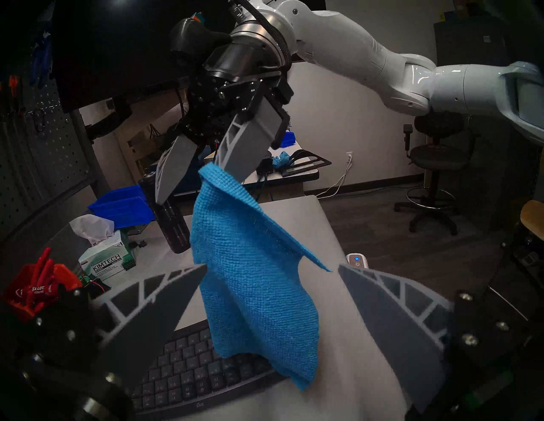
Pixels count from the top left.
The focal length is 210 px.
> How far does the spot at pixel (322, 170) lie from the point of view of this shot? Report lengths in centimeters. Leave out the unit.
241.6
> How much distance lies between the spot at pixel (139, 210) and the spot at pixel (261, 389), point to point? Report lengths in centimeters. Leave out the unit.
46.2
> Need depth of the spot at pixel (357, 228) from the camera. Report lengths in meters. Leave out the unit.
1.952
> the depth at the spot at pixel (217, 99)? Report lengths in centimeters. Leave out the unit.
17.4
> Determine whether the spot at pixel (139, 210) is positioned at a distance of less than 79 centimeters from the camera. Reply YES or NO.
YES
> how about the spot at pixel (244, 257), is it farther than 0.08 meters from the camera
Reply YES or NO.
YES
